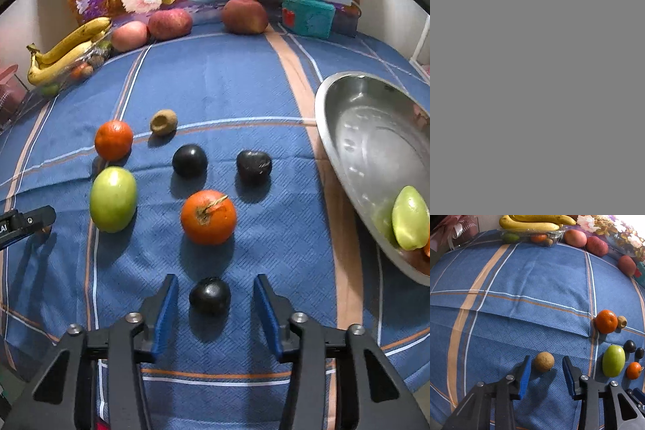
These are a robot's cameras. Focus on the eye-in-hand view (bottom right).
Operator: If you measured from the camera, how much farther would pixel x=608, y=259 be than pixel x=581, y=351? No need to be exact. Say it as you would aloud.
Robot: Four inches.
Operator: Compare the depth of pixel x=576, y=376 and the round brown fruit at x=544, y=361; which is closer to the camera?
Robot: Pixel x=576, y=376.
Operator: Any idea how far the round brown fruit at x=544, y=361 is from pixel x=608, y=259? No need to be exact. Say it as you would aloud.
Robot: Fifteen inches.
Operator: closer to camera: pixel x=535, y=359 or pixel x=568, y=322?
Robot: Pixel x=535, y=359.
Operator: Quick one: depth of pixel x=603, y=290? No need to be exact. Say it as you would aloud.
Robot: Seven inches.
